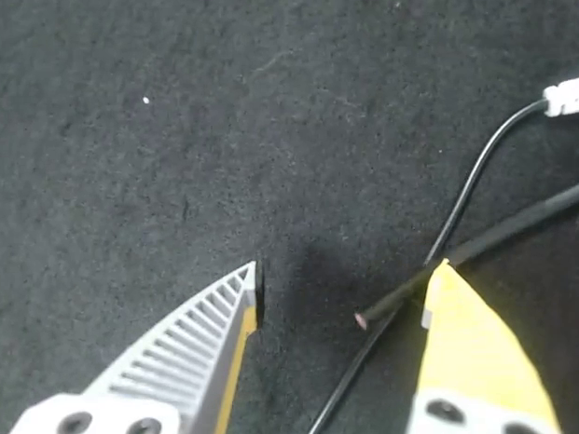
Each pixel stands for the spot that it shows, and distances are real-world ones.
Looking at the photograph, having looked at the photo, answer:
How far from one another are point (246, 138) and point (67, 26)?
0.248ft

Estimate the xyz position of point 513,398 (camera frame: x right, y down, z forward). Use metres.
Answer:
(0.040, 0.032, 0.077)

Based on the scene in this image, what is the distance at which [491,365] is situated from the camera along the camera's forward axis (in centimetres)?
8.6

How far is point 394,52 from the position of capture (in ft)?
0.45

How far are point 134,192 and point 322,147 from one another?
0.07 meters

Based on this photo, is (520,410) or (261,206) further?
(261,206)

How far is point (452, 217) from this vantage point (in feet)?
0.45

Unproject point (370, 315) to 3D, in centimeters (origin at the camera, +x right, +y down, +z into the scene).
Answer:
(2.7, 3.2, 14.1)

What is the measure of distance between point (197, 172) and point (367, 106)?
0.06m

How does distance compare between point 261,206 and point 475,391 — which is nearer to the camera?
point 475,391

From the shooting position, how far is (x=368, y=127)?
13.9cm

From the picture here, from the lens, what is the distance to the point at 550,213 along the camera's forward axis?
5.31 inches

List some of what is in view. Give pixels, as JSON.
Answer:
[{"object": "black cable", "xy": [516, 216]}]

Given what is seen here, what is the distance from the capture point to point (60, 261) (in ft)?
0.49

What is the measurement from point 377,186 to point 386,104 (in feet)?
0.09

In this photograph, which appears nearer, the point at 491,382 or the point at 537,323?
the point at 491,382

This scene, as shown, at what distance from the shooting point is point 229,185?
144 millimetres

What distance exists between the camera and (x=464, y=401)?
0.07 m
